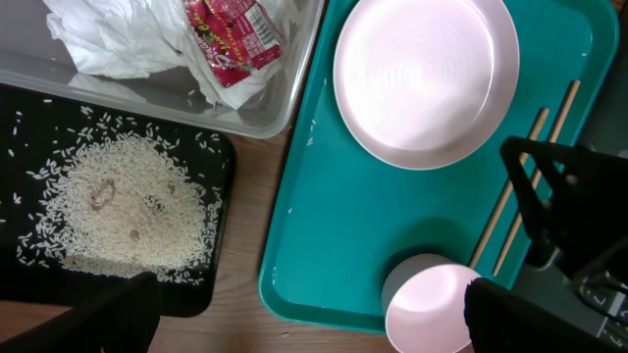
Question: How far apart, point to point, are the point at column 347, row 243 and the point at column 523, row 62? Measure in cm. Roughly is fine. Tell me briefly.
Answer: Looks like 27 centimetres.

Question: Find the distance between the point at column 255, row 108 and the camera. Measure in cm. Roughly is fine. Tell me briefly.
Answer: Roughly 29 centimetres from the viewpoint.

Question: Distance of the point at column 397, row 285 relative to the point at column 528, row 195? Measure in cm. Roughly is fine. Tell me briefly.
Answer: Estimated: 17 centimetres.

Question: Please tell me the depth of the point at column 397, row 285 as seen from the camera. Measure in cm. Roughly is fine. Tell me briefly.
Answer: Around 34 centimetres.

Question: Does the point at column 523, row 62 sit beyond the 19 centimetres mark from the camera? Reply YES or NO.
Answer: YES

